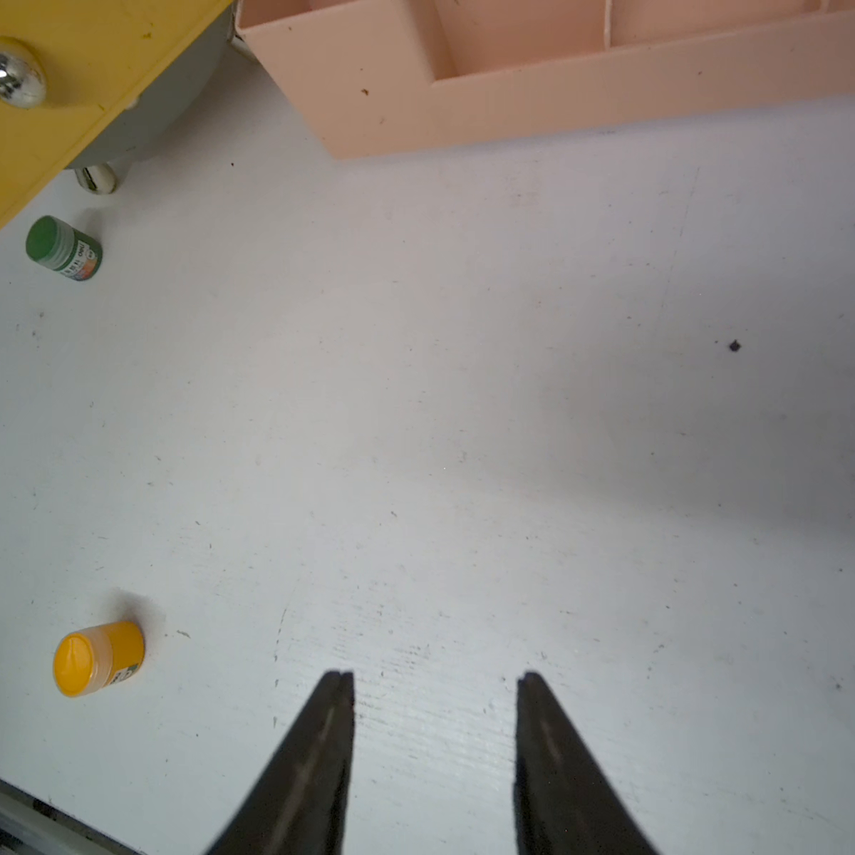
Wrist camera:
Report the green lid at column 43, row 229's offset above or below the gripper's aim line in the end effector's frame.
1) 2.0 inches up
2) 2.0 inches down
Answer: 1) 2.0 inches up
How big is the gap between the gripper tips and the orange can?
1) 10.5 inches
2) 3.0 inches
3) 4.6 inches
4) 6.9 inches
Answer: 1) 10.5 inches
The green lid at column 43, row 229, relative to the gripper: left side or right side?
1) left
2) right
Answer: 1) left
